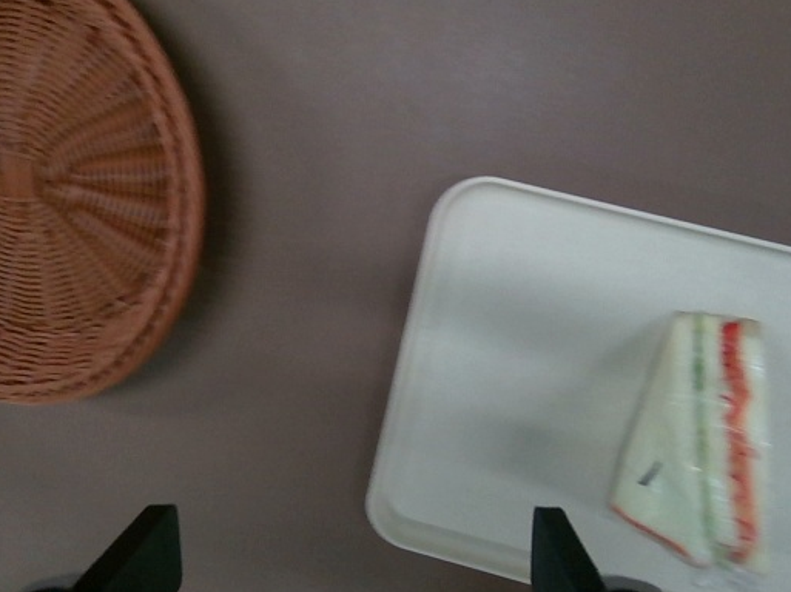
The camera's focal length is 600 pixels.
Need the sandwich's length.
about 15.6 cm
How wide is the sandwich, for grasping purposes?
about 8.3 cm
Can you tell how far the cream tray is from the camera?
about 39.1 cm
